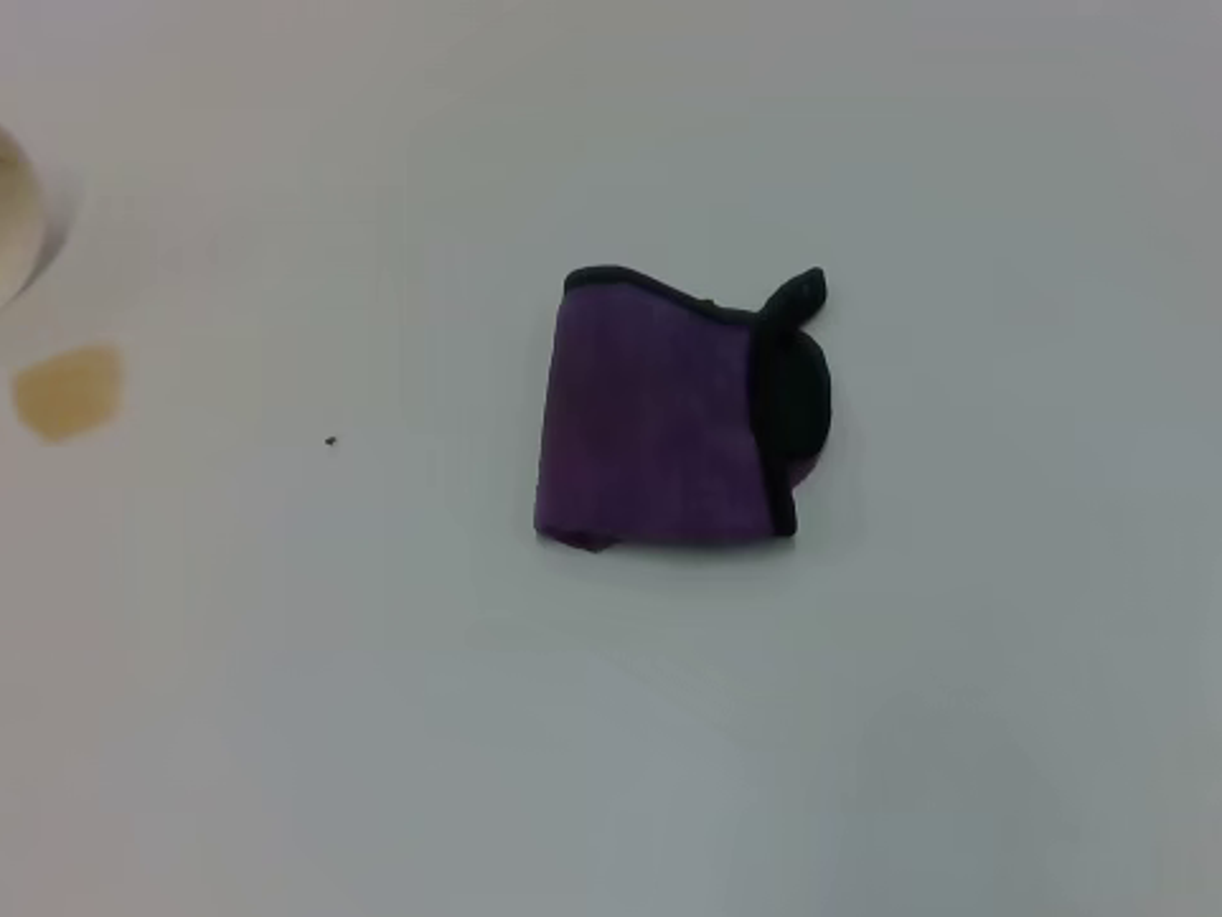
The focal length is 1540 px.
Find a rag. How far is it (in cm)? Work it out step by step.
Pixel: (674, 420)
Edges: (546, 407), (833, 410)
Apparent size = sqrt((833 - 546)**2 + (410 - 407)**2) = 287 px
Physical size ~ 11.4 cm
Distance from the camera = focal length * physical size / apparent size = 1540 * 11.4 / 287 = 61.2 cm
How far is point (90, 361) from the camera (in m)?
0.612
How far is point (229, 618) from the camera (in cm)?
55.1
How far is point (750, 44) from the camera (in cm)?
72.7
